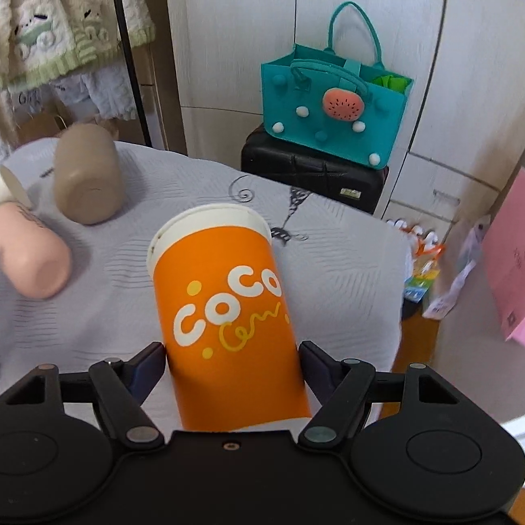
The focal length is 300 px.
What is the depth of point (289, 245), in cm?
26.3
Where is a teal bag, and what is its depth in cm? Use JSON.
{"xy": [332, 104], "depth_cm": 46.7}
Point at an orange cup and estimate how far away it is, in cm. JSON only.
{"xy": [229, 341], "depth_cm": 11.9}
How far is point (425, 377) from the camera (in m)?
0.077
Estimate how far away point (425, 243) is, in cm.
81.9
